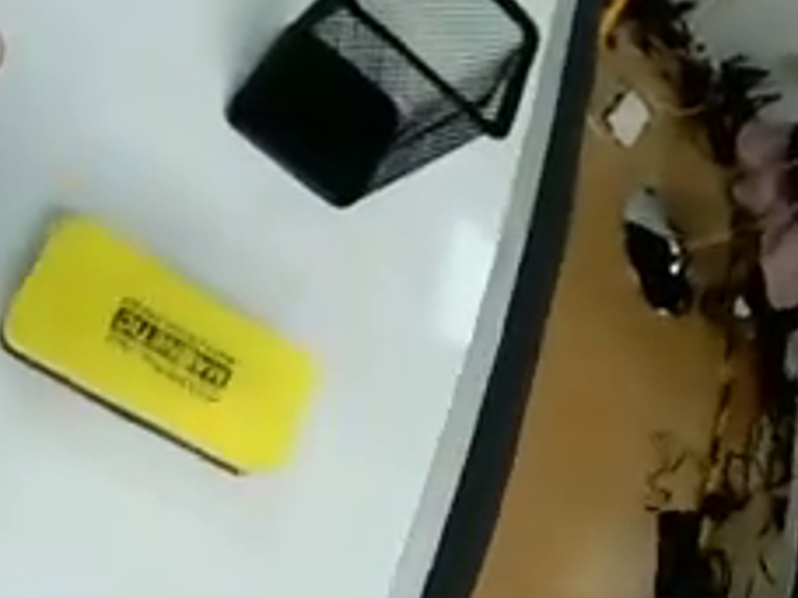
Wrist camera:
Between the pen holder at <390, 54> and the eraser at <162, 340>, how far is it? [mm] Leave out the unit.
123
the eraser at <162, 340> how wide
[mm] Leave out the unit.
54
